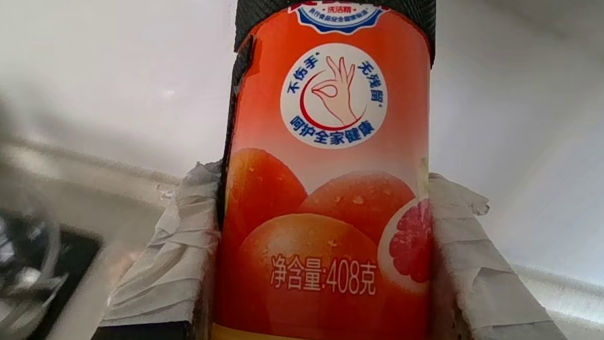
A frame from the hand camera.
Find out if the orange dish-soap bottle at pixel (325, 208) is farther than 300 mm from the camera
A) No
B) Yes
A)
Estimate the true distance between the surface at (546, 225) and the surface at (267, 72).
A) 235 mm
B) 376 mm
B)
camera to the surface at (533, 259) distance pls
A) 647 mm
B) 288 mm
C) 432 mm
C)
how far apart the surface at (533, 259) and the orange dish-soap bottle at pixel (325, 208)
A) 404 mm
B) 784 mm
A)
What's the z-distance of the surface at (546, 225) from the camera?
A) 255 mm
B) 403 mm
B)
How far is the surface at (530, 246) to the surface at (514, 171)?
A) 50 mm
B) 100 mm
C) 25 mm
B)
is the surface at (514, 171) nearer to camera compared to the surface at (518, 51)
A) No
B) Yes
A)
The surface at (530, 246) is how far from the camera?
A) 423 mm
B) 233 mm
A)
